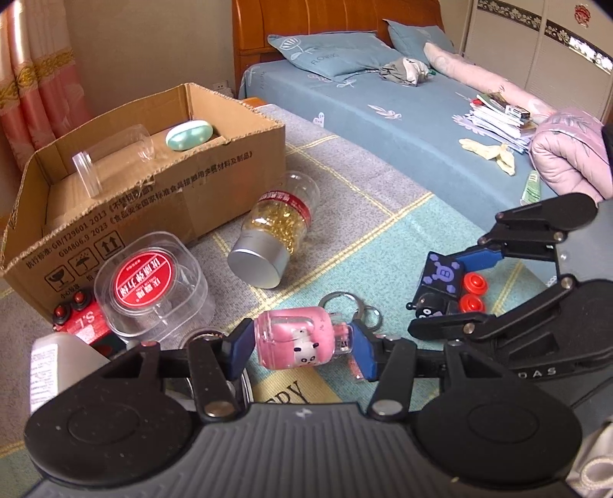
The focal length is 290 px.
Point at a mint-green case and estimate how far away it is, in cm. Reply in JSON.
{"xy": [190, 134], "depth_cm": 29.6}
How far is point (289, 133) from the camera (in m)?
0.367
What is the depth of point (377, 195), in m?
0.284
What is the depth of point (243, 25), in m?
0.898
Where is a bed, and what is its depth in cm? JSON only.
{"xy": [383, 115], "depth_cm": 70.1}
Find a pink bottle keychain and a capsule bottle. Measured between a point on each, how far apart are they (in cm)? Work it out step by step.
Pink bottle keychain: at (297, 343), depth ≈ 13.3 cm
Capsule bottle: at (274, 234), depth ≈ 19.3 cm
Difference in the image plane ≈ 5.9 cm
Depth difference = 19.3 − 13.3 = 6.0 cm
Distance = √(difference in the image plane² + depth difference²) = √(5.9² + 6.0²) = 8.4 cm
